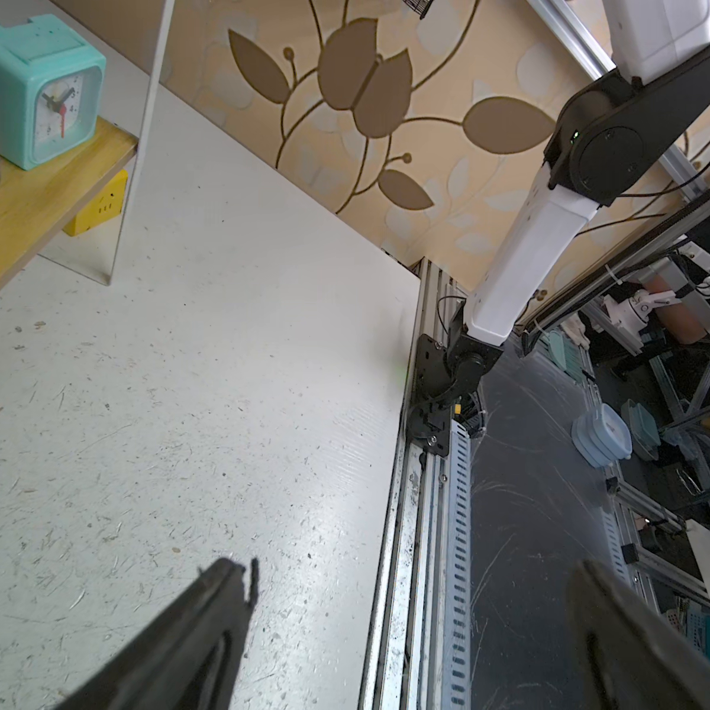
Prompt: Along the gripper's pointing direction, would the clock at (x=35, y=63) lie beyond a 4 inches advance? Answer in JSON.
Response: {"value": true}

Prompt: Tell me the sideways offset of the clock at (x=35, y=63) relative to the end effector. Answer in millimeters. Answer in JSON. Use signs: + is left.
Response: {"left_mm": 192}

